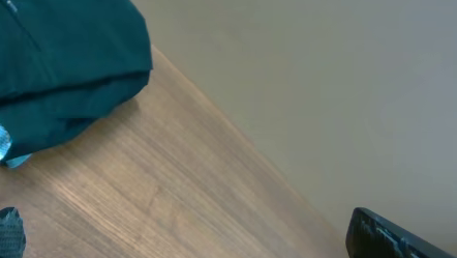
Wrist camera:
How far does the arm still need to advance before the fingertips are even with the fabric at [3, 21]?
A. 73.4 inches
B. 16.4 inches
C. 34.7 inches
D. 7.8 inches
D. 7.8 inches

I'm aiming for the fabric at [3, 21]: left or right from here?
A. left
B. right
A. left

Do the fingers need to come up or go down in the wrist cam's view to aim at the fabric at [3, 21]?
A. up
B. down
A. up

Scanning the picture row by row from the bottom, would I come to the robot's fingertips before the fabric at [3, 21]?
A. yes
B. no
A. yes

